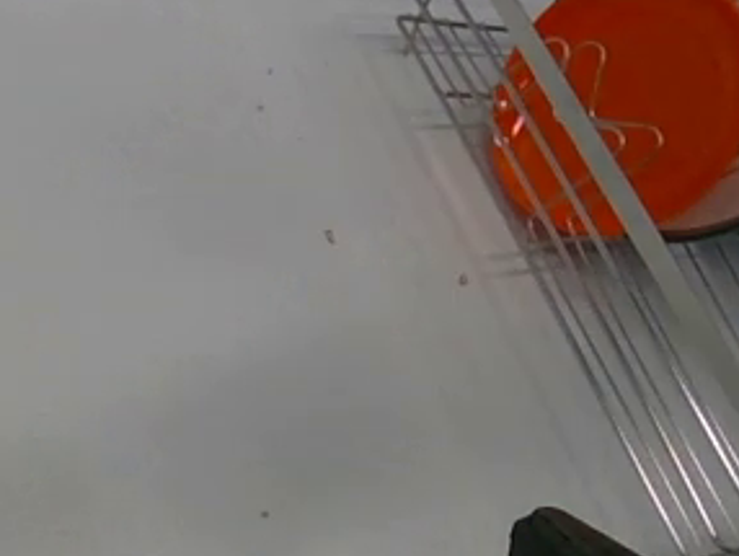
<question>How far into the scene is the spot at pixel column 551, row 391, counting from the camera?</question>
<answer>0.551 m</answer>
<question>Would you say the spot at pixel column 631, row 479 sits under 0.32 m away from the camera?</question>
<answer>No</answer>
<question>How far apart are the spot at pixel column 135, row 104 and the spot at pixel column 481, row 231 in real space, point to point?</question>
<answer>0.209 m</answer>
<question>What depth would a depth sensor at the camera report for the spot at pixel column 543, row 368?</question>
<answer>0.557 m</answer>
